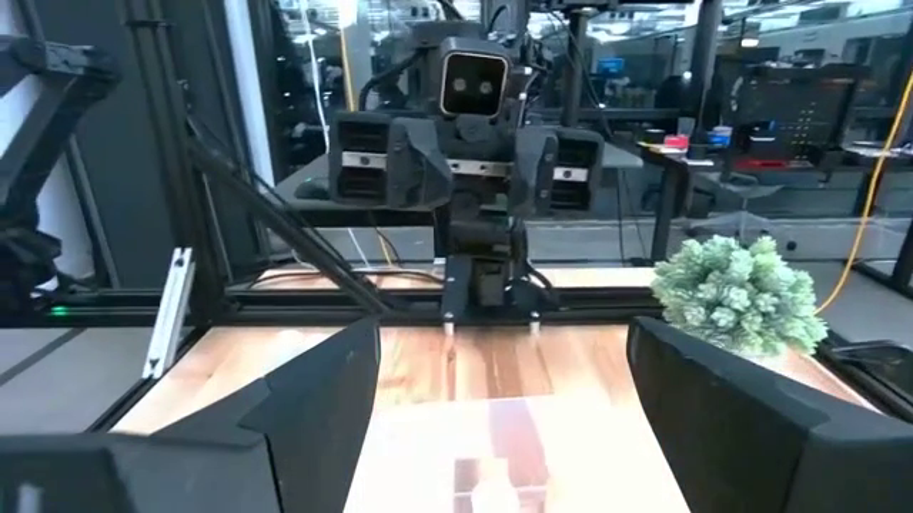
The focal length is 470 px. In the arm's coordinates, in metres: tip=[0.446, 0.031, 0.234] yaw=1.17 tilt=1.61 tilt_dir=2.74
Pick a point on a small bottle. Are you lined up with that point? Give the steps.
Small bottle: pixel (492, 486)
Where the gripper would land if it went straight down: below the image
Gap right in the image ≈ 0.007 m
Gap up in the image ≈ 0.120 m
Image right, in the arm's axes = (cos(yaw), sin(yaw)) = (cos(1.17), sin(1.17)) = (0.390, 0.921)
Image up, in the arm's axes = (-sin(yaw), cos(yaw)) = (-0.921, 0.390)
Move = gap right · image right + gap up · image up = 0.007 · (0.390, 0.921) + 0.120 · (-0.921, 0.390) = (-0.108, 0.053) m
New position = tip + move = (0.446, 0.031) + (-0.108, 0.053) = (0.338, 0.084) m
Length of the move = √((-0.108)² + 0.053²) = 0.120 m
Lined up (within 0.02 m)? 0.120 ≥ 0.02, so no
